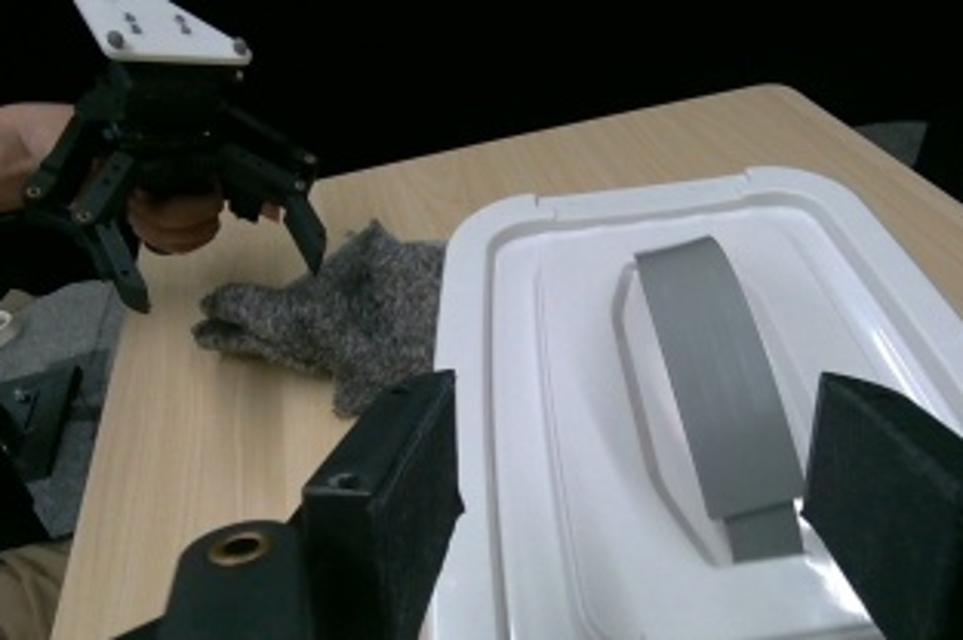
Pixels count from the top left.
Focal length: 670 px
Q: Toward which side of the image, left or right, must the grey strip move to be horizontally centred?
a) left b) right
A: a) left
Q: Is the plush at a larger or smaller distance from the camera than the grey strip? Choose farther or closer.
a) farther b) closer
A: a) farther
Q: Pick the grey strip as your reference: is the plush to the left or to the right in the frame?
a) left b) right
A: a) left
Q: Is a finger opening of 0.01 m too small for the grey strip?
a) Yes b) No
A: a) Yes
